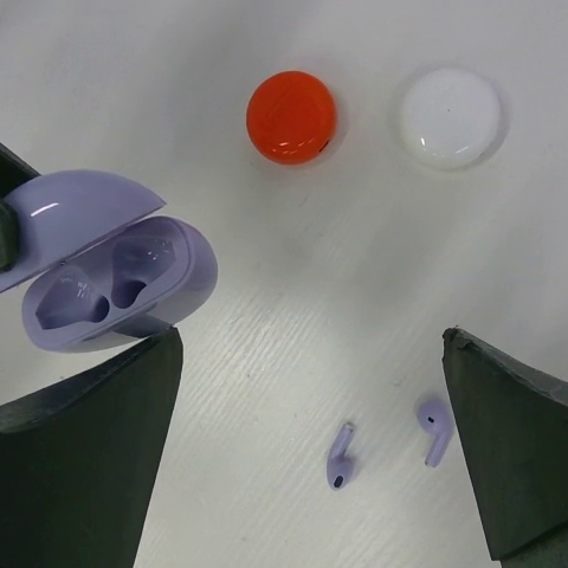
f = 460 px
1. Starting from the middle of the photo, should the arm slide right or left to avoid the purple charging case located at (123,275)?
right
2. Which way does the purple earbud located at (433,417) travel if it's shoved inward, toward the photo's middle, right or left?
left
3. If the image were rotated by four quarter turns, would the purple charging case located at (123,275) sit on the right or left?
left
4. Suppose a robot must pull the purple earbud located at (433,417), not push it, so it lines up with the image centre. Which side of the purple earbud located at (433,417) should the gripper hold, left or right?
left
